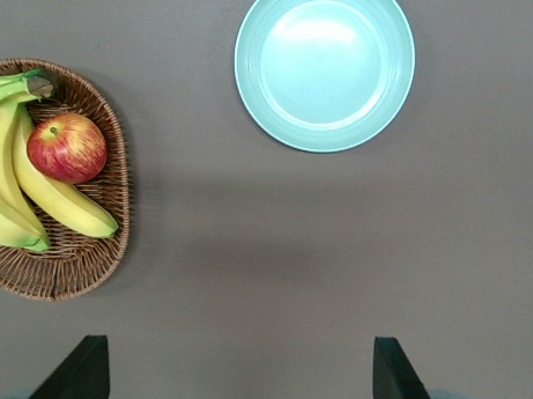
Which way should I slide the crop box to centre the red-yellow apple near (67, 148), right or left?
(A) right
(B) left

(B) left

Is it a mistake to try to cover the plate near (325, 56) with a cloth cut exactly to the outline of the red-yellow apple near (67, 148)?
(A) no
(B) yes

(B) yes

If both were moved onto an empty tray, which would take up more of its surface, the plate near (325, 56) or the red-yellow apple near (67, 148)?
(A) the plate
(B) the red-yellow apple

(A) the plate

